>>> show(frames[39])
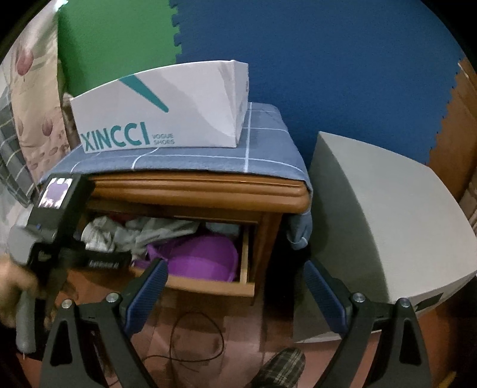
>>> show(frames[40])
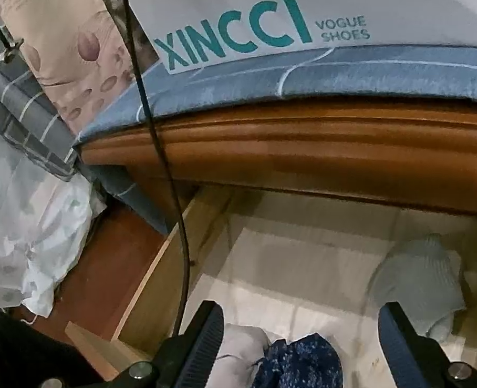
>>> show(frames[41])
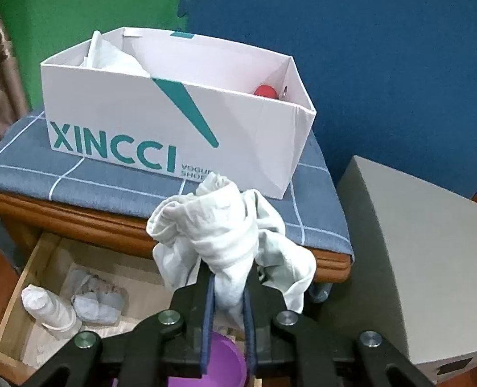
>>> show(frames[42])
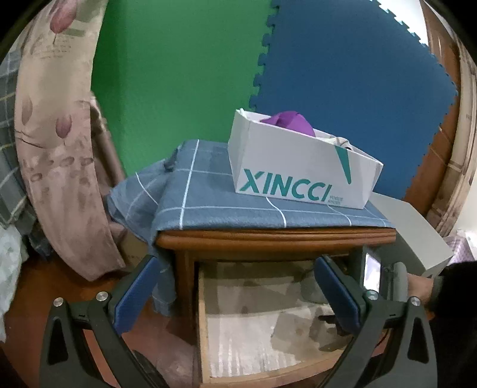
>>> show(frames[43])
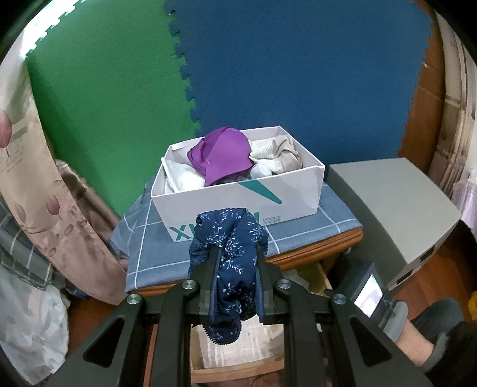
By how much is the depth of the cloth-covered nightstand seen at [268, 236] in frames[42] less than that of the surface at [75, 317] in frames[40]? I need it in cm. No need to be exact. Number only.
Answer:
70
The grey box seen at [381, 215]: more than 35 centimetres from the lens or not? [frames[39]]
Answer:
nope
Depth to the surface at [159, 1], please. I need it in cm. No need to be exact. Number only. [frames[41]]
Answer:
45
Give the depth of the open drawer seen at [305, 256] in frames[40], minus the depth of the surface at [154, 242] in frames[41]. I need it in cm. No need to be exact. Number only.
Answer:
11
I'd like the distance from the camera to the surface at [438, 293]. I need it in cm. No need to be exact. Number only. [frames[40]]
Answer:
23
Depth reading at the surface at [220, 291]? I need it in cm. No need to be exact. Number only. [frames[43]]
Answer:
9
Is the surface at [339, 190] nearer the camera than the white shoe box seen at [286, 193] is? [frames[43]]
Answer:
nope
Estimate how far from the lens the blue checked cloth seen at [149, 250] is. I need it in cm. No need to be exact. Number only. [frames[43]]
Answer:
32
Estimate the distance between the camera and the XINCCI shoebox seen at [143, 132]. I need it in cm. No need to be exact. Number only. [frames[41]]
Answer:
26
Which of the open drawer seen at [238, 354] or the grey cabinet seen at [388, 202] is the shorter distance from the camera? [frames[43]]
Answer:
open drawer
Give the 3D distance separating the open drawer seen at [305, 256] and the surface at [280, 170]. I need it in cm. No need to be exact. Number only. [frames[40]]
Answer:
21
